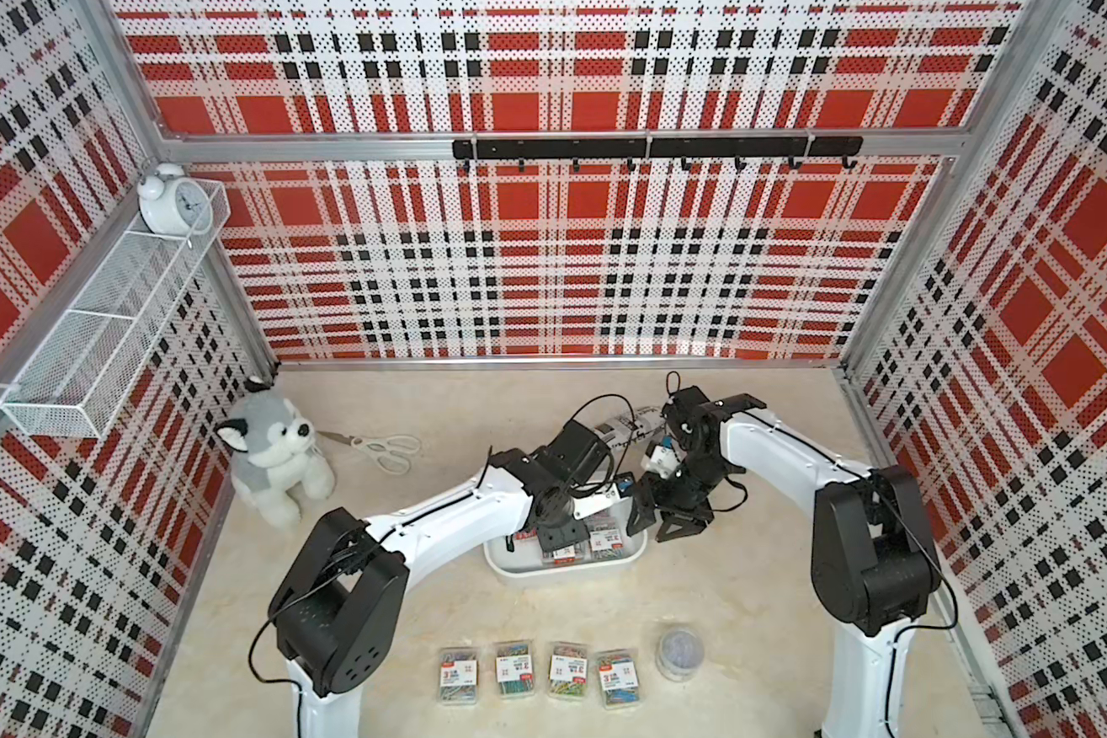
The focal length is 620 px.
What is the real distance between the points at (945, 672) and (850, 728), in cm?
36.2
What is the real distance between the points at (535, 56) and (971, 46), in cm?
58.8
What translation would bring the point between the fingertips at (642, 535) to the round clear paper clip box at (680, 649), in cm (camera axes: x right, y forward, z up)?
3.7, -8.6, -14.0
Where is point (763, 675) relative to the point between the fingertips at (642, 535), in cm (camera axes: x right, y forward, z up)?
15.6, -7.1, -18.2
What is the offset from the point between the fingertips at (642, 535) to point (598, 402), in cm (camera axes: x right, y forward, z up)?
-8.4, -16.8, 19.6
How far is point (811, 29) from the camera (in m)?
0.813
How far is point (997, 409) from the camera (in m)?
0.894
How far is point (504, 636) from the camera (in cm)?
89.1
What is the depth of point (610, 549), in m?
0.946
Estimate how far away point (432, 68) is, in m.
0.849
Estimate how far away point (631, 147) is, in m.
0.900
